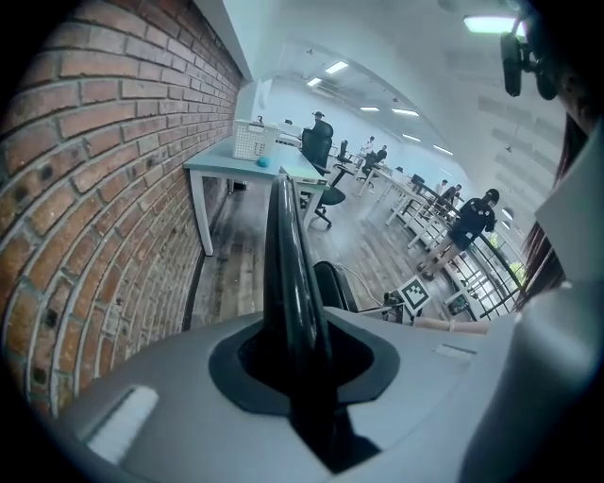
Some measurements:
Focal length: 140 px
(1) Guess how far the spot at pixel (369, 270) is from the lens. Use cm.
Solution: 149.2 centimetres
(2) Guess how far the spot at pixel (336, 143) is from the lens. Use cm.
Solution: 453.0 centimetres
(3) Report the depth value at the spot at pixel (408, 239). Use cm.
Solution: 241.7 centimetres
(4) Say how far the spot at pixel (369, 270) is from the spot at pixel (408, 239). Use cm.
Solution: 165.7 centimetres
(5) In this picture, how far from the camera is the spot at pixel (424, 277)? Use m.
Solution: 1.666 metres
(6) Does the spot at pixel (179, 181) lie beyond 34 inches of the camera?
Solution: no
